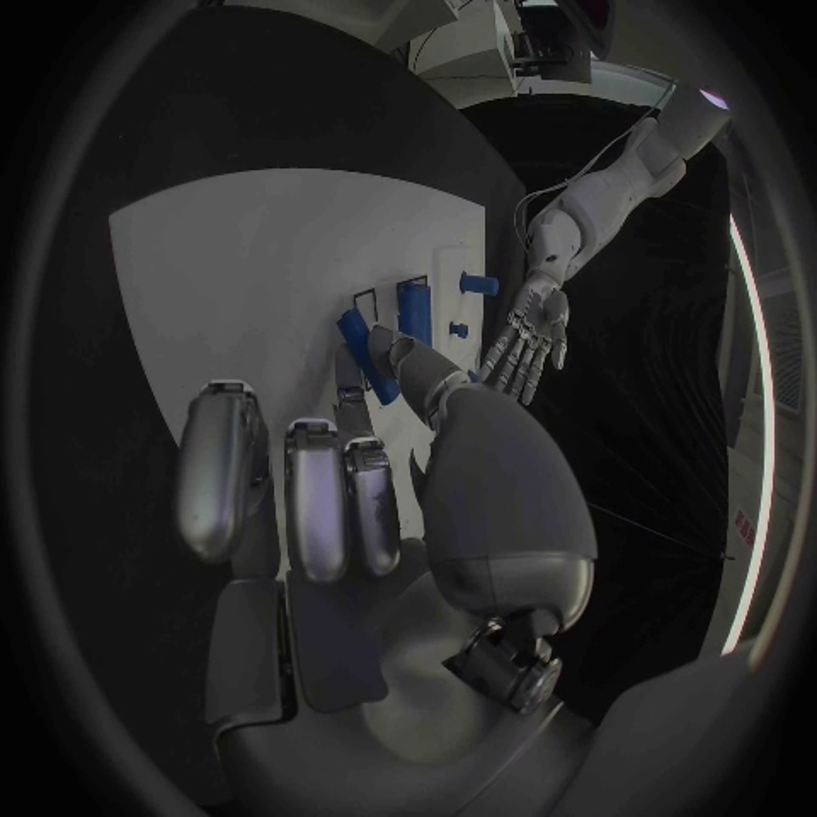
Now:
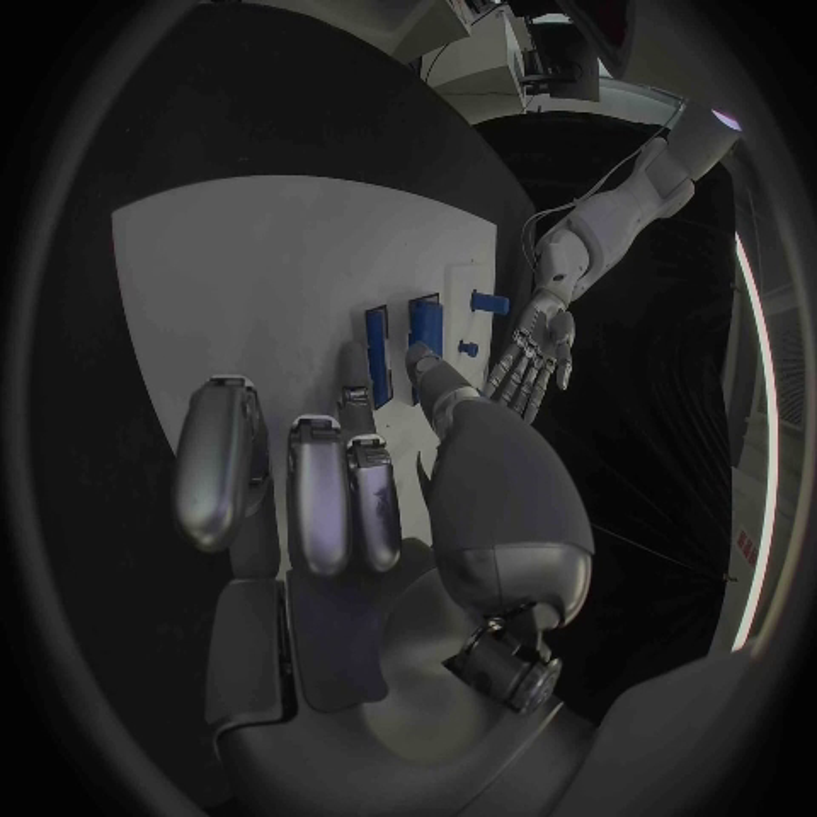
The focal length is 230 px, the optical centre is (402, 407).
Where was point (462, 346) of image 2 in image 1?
[452, 327]
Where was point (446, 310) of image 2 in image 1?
[435, 292]
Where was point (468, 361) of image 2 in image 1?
[459, 342]
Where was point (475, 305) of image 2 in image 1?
[465, 287]
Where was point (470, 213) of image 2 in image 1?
[459, 197]
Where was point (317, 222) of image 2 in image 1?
[306, 212]
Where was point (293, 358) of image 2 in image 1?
[287, 344]
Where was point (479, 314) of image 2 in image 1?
[468, 295]
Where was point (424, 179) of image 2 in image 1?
[411, 165]
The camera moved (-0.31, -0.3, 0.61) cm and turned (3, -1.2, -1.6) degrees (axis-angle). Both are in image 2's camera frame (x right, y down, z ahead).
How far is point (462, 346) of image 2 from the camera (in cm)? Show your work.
Same point in image 1: (452, 327)
Lens distortion: too large to triangulate
Depth by eye ≈ 25.4 cm
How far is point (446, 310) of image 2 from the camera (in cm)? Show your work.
Same point in image 1: (435, 292)
Lens distortion: too large to triangulate
Depth by eye ≈ 22.3 cm
